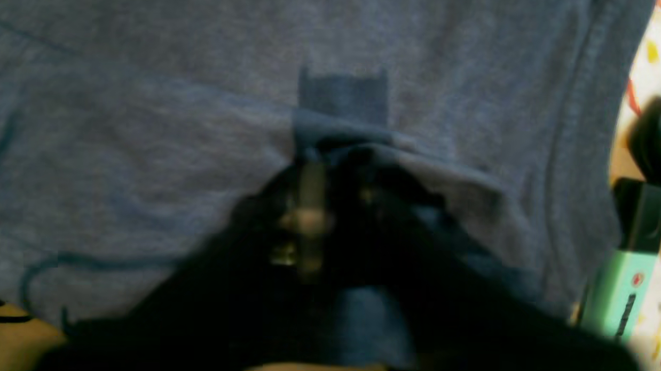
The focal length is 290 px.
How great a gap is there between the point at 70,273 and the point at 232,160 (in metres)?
0.06

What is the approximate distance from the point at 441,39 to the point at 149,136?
109mm

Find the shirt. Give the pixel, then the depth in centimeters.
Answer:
(149,128), 9.1 centimeters

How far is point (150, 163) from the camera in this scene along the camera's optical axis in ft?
0.30

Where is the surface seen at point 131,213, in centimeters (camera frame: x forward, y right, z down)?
(9.1, -6.2, 0.9)

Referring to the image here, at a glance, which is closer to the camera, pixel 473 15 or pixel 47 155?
pixel 47 155

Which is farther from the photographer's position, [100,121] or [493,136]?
[493,136]

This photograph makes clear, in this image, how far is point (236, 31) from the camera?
0.324 ft

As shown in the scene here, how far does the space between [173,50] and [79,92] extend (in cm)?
3.0

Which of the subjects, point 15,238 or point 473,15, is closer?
point 15,238

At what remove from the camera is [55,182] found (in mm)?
87

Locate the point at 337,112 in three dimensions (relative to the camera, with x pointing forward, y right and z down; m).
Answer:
(0.106, 0.003, -0.026)

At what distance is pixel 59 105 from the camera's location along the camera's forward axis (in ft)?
0.28

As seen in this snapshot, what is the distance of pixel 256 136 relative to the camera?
9.7cm

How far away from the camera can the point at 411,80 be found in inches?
4.37

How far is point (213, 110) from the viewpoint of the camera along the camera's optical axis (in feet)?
0.31

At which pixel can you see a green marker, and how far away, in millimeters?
[619, 282], 152 millimeters

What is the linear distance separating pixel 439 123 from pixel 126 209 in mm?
113

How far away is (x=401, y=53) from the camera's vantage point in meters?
0.11
